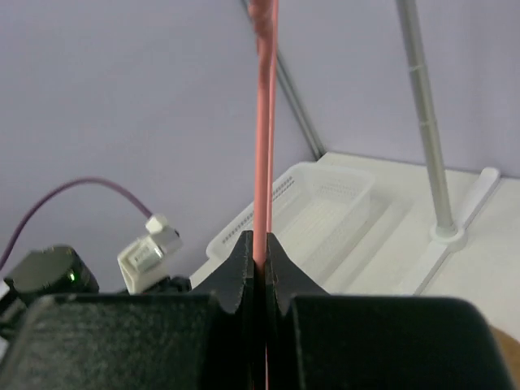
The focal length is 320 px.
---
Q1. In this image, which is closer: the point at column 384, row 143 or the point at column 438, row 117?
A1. point at column 438, row 117

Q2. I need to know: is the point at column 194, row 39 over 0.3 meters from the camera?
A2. yes

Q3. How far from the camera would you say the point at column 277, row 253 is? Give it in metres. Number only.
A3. 0.113

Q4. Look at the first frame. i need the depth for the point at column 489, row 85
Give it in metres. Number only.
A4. 0.531

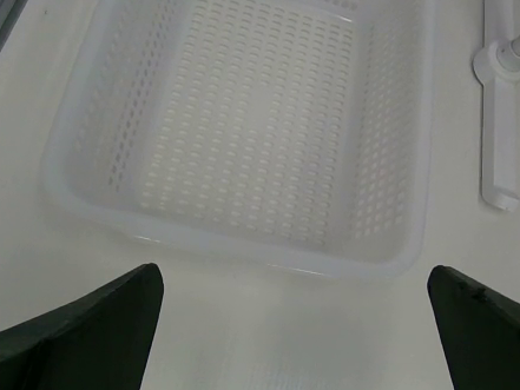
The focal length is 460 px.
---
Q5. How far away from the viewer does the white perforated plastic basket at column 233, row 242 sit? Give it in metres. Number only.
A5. 0.306

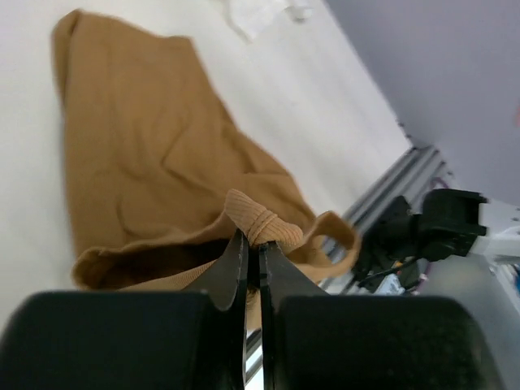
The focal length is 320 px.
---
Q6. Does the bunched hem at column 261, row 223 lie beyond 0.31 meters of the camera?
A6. no

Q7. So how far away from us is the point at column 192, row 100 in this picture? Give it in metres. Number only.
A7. 0.388

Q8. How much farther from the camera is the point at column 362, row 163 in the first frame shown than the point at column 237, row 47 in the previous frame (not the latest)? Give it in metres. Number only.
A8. 0.413

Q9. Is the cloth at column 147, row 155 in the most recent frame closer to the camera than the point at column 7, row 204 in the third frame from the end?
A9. yes

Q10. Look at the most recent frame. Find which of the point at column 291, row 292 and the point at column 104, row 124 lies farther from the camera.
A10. point at column 104, row 124

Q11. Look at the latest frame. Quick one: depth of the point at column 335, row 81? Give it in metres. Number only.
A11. 0.576

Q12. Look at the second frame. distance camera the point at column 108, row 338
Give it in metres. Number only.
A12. 0.110

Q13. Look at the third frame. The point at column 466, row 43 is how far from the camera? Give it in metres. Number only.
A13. 0.586

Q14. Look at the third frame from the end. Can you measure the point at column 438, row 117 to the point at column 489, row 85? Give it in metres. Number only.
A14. 0.119

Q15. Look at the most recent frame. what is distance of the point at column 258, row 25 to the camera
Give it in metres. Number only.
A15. 0.502

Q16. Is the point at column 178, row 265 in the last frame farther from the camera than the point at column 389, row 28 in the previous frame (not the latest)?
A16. no

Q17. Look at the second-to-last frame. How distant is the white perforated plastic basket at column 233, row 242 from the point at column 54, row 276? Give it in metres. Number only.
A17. 0.166

